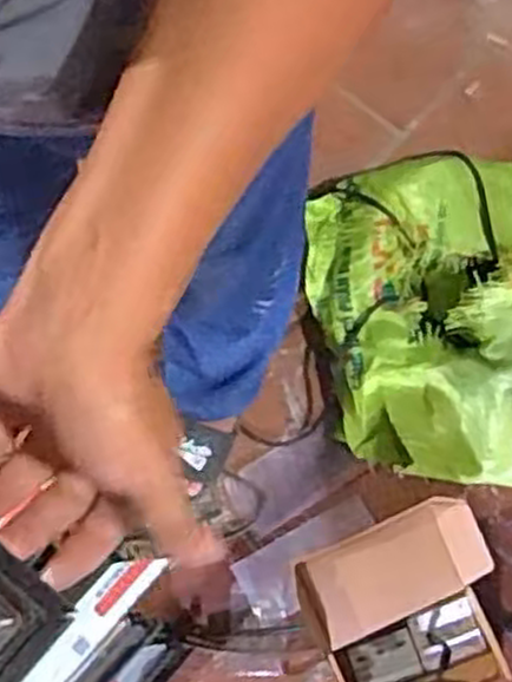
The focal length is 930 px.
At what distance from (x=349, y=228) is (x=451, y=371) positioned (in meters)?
0.242

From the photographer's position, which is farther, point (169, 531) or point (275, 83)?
point (169, 531)

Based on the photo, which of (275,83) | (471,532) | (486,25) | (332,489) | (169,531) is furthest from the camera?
(486,25)

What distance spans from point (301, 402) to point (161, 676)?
1.294 feet

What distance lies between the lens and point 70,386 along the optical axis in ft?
1.248

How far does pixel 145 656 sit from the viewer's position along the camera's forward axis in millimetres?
1112

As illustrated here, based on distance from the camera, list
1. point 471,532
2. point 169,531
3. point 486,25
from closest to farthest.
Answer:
point 169,531, point 471,532, point 486,25

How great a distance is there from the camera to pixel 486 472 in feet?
3.825

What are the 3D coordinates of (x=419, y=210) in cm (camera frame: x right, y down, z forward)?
(21.9, -17.4, 124.0)

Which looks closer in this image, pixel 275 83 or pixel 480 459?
pixel 275 83

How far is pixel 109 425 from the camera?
386 millimetres

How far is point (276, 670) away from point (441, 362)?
1.441ft

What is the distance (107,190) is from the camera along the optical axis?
372 millimetres

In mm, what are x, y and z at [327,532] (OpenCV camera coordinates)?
(92, 246, 1175)

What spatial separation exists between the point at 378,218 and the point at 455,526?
1.373 feet

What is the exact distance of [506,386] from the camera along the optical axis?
1.134m

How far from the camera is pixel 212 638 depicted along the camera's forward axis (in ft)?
3.806

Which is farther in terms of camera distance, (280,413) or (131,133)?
(280,413)

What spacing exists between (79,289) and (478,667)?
898 mm

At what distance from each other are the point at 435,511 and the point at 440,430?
124 millimetres

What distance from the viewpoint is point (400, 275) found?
1.207 m

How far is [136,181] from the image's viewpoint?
0.367 metres

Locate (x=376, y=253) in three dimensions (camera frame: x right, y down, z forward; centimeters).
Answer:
(15.8, -11.5, 121.0)
